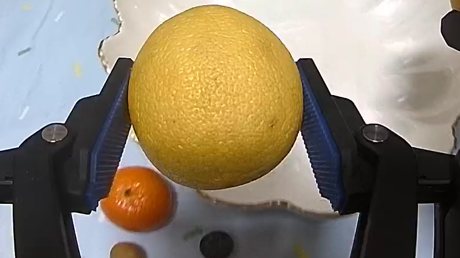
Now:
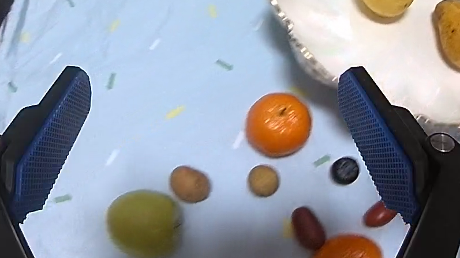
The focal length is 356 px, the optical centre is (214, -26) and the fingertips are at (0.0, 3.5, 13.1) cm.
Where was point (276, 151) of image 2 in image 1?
[138, 226]
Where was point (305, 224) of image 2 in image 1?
out of view
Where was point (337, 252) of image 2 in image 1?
out of view
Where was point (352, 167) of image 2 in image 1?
[224, 243]
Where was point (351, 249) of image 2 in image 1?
out of view
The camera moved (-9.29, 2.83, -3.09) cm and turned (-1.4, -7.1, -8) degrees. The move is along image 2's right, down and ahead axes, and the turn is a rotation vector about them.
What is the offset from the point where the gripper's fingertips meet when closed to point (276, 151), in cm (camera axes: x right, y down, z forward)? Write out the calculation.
In image 1: (138, 226)
Lens distortion: too large to triangulate
Depth by eye ≈ 21.7 cm
Right of the camera ≈ 4.2 cm
Down from the camera ≈ 12.0 cm
Offset = (right, down, depth) - fingertips = (4.2, 12.0, 21.7) - (0.0, 3.5, 13.1) = (4.2, 8.5, 8.6) cm
Is that point where the fingertips would close? no
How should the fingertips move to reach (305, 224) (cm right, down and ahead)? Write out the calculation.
In image 1: out of view, so can't triangulate
Depth by eye ≈ 17.8 cm
Right of the camera ≈ 5.8 cm
Down from the camera ≈ 15.8 cm
Offset = (right, down, depth) - fingertips = (5.8, 15.8, 17.8) - (0.0, 3.5, 13.1) = (5.8, 12.3, 4.7) cm
Is that point where the fingertips would close? no
